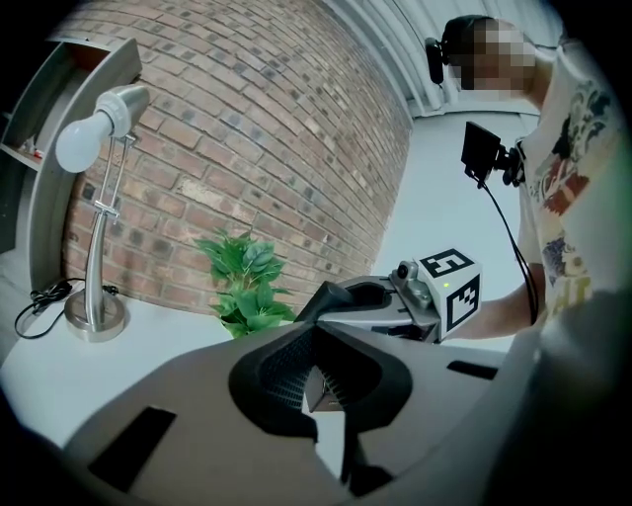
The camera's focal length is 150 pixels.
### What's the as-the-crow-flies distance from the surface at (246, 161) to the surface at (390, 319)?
49.6 centimetres

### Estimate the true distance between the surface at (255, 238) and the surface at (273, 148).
29.6 centimetres

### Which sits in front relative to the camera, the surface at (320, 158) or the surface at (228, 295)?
the surface at (228, 295)

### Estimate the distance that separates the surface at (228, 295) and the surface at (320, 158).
56.4 centimetres

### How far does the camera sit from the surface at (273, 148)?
41.6 centimetres

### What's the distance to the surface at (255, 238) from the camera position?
45.7 centimetres

